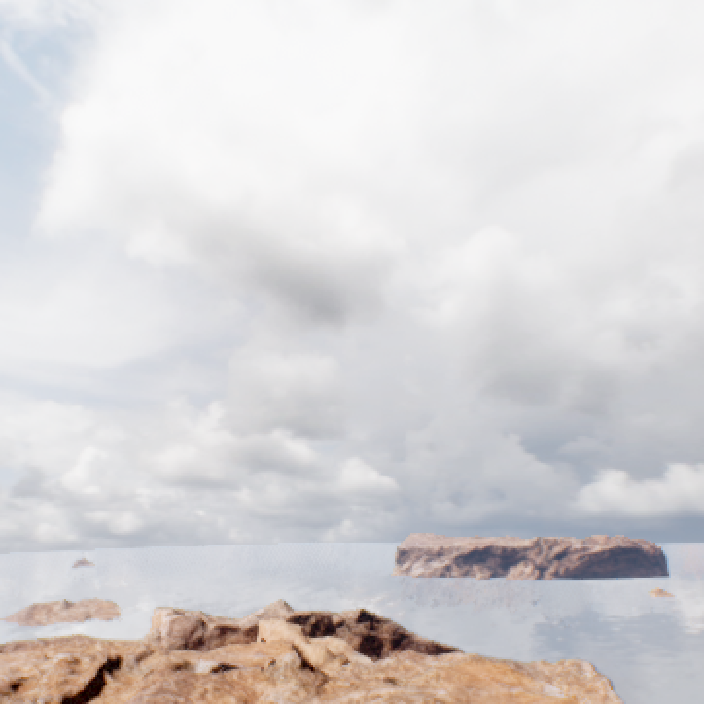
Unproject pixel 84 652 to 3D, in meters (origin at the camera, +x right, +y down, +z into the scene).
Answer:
(-31.60, 36.41, 65.03)

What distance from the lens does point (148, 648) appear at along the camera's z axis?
67479 millimetres

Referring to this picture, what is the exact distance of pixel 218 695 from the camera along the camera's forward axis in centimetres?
4895

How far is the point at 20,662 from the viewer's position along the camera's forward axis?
61.4 metres

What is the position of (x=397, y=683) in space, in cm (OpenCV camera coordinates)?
(409, 3226, 5564)

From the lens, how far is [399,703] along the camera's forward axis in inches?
1704

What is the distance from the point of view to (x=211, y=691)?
4950cm

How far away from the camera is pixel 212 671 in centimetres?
5489

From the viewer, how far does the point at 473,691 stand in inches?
2024

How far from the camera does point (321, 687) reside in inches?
2136

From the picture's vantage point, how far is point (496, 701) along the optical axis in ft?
164
